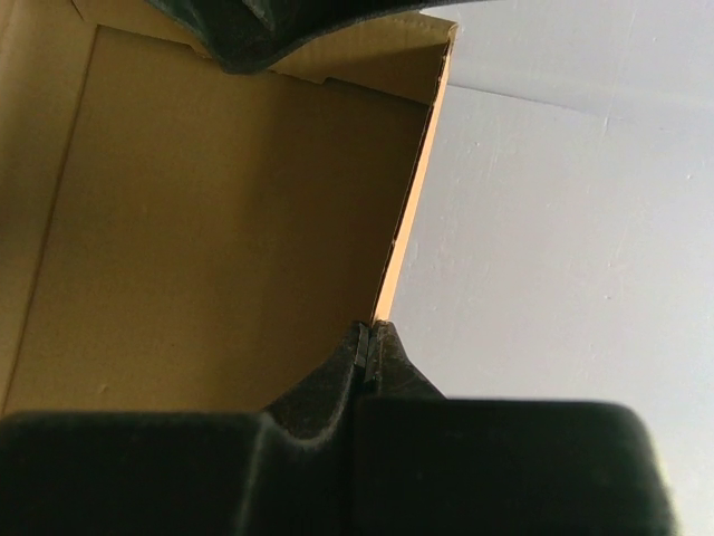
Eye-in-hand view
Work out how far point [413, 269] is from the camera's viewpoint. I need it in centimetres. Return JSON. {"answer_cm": 64}
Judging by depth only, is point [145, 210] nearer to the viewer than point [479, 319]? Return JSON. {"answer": true}
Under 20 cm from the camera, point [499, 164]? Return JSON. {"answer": false}
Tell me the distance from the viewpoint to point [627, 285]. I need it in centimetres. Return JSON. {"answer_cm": 56}
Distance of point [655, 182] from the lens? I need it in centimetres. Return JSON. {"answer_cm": 54}
